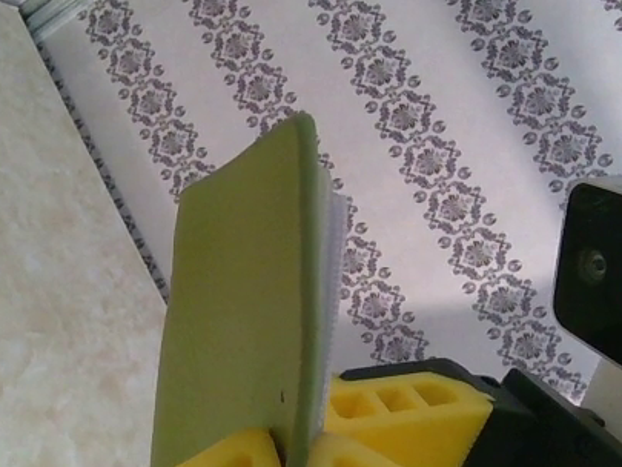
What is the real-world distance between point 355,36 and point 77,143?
347 millimetres

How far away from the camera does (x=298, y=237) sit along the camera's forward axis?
0.081 m

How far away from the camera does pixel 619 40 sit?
650 mm

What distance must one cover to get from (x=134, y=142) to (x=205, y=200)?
2.292ft

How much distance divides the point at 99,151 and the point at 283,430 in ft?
2.526

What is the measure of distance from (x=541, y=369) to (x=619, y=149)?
25.5 cm

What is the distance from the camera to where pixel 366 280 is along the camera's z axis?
2.380ft

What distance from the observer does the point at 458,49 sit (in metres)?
0.687

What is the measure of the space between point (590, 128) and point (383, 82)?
230mm

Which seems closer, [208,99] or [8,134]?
[8,134]

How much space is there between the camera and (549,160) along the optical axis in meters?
0.674

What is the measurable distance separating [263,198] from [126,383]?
0.513m

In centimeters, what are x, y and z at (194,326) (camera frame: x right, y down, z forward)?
(-2.3, 1.9, 12.0)

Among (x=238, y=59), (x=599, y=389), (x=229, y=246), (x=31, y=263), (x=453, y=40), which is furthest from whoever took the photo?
(x=238, y=59)

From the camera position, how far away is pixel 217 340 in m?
0.109

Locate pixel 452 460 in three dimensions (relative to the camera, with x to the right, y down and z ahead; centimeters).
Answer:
(3.7, 5.9, 15.7)

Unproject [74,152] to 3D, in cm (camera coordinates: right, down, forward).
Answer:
(-26.9, -9.1, 67.7)

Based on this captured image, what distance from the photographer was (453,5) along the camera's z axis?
68.4 cm

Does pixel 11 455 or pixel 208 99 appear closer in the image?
pixel 11 455

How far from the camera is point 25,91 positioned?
2.124 ft

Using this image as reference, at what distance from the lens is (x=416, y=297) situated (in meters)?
0.714

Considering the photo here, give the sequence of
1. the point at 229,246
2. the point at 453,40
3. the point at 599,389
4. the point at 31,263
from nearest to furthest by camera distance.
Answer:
the point at 229,246 < the point at 599,389 < the point at 31,263 < the point at 453,40

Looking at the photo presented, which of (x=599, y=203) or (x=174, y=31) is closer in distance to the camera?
(x=599, y=203)
